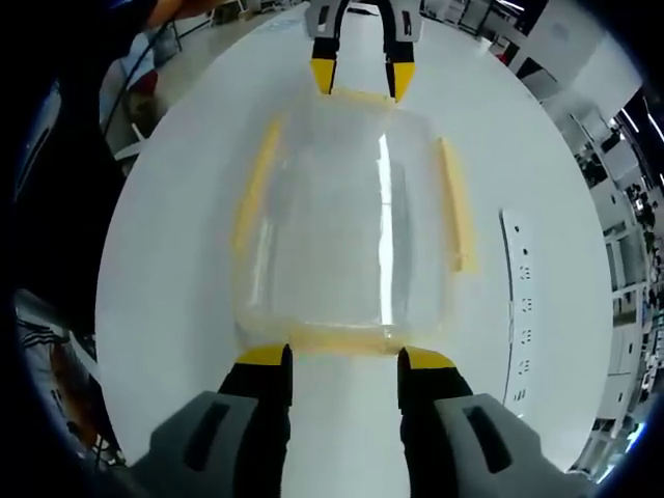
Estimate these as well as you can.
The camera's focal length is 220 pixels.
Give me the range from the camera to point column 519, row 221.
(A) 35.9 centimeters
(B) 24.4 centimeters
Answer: (B)
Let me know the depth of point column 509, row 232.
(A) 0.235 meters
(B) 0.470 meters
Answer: (A)
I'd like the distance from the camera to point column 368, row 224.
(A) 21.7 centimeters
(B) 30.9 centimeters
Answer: (A)
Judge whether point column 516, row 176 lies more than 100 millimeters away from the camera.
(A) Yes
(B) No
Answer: (A)
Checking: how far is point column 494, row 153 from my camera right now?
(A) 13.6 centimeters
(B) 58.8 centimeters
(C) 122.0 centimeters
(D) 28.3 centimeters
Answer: (D)
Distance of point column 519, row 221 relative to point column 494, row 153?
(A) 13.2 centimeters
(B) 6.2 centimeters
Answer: (A)
